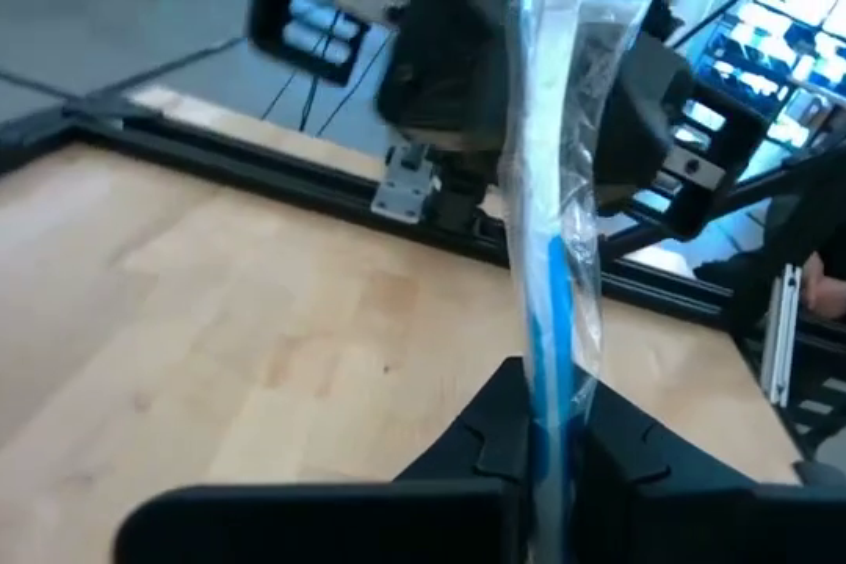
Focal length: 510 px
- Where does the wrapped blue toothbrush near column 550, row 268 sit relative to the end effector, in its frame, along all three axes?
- From the current fingertip position, the wrapped blue toothbrush near column 550, row 268 is reached by moving 0 millimetres to the right, 29 millimetres up and 15 millimetres back.
